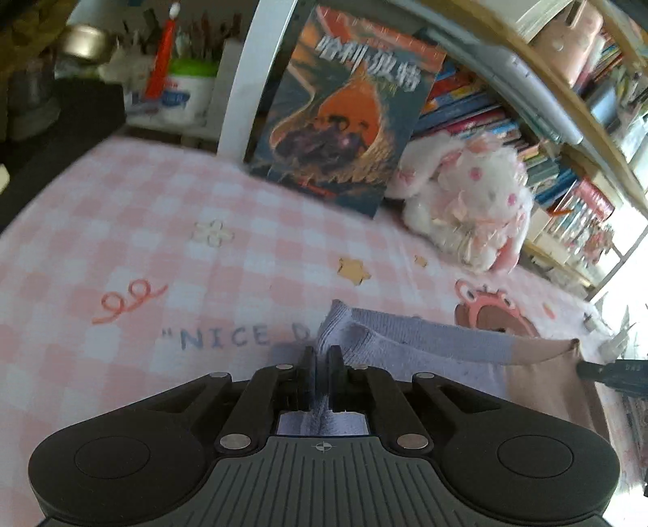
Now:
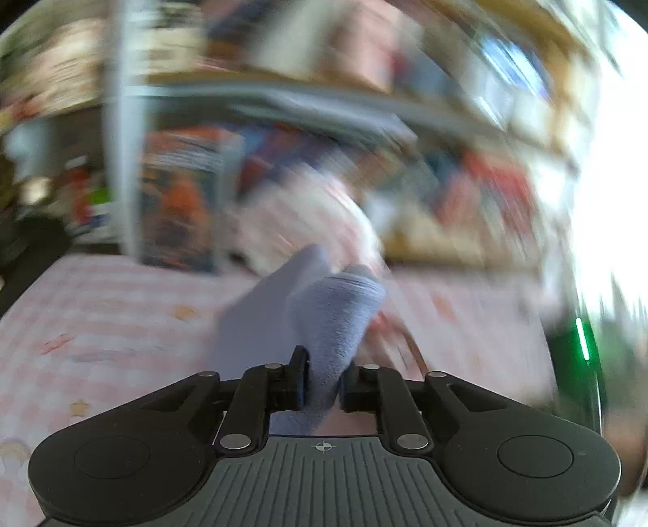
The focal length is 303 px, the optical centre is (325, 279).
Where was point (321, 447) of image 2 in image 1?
on the gripper
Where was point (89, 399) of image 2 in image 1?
hidden
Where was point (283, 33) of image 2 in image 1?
out of view
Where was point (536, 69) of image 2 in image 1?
out of view
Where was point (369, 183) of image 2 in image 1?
hidden
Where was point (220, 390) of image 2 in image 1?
on the gripper
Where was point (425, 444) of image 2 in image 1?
on the gripper
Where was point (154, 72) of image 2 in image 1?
out of view
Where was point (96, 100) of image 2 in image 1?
out of view
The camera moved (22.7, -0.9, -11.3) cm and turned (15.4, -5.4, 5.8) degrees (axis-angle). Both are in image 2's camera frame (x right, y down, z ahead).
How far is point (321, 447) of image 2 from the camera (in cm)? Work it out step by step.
In image 1: it moves with the camera, so can't triangulate
Estimated depth: about 5.8 cm
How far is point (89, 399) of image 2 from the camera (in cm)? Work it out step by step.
In image 1: hidden, so can't triangulate
Estimated depth: about 22.7 cm
